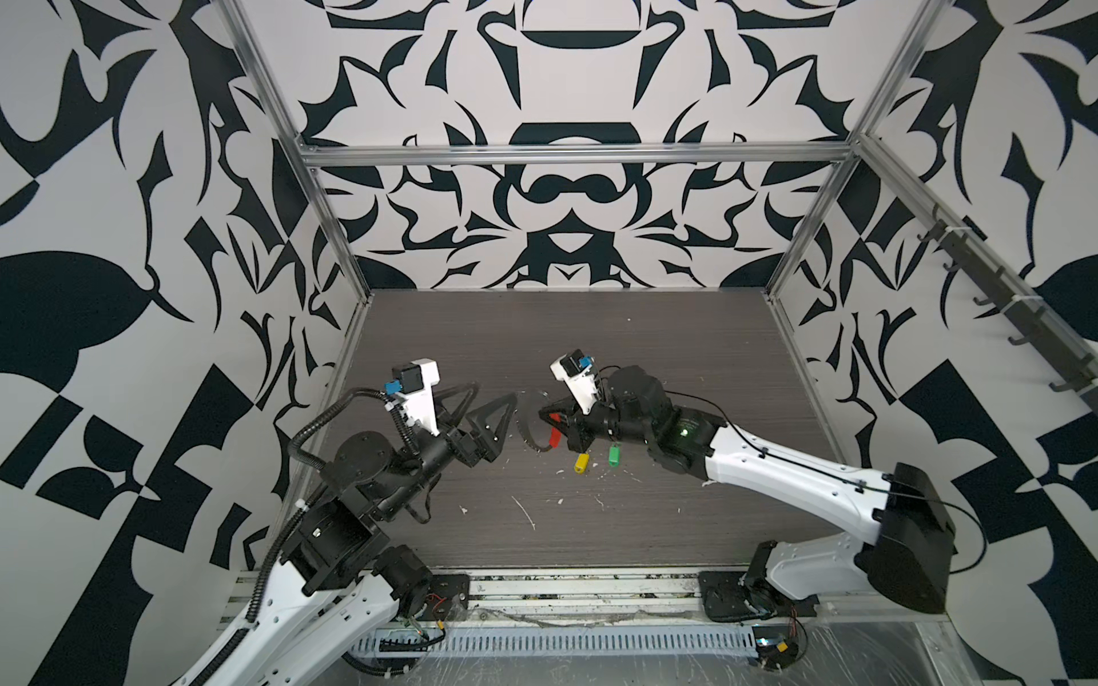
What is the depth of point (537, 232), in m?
1.129
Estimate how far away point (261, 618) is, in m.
0.436
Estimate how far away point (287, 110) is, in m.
0.888
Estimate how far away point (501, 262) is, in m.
1.201
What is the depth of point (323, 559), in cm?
45.2
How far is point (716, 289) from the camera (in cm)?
126.7
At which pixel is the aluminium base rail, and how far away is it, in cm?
(502, 598), 76.3 cm
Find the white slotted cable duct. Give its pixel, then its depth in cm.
(717, 639), 71.6 cm
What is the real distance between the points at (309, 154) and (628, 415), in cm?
87.9
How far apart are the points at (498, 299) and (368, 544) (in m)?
0.833
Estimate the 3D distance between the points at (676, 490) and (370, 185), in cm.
96.0
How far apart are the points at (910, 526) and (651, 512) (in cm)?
49.6
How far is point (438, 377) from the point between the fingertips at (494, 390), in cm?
10.1
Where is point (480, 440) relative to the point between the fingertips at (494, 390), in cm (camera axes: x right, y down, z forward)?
-0.5, 4.8, -9.3
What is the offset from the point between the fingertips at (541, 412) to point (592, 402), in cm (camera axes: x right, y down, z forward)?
7.9, -2.9, -7.2
